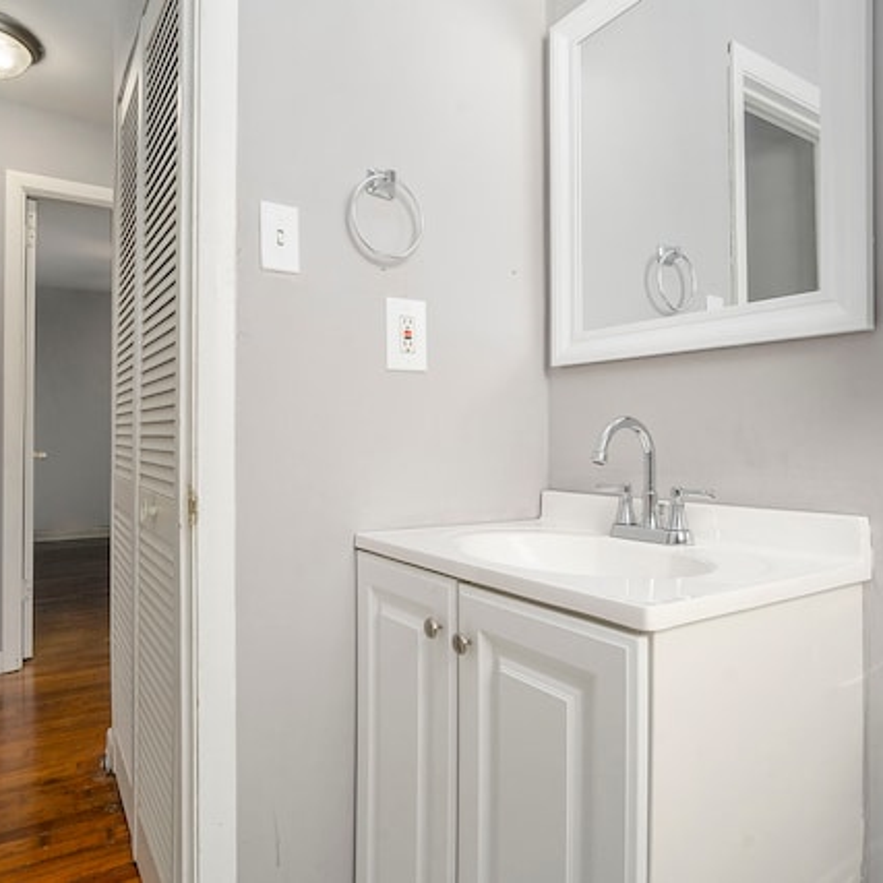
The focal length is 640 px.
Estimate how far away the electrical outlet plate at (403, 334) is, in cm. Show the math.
Edge pixels: (405, 298), (405, 371)
Physical size ≈ 14.7 cm
Size in pixels = 371 − 298 = 73 px
Distance = focal length × physical size ÷ size in pixels = 640 × 14.7 ÷ 73 = 128.9 cm
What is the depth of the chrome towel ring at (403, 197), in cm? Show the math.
Edge pixels: (384, 169), (384, 267)
Physical size ≈ 19.2 cm
Size in pixels = 267 − 169 = 98 px
Distance = focal length × physical size ÷ size in pixels = 640 × 19.2 ÷ 98 = 125.4 cm
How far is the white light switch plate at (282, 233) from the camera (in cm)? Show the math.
Edge pixels: (279, 203), (279, 272)
Physical size ≈ 12.4 cm
Size in pixels = 272 − 203 = 69 px
Distance = focal length × physical size ÷ size in pixels = 640 × 12.4 ÷ 69 = 115.0 cm
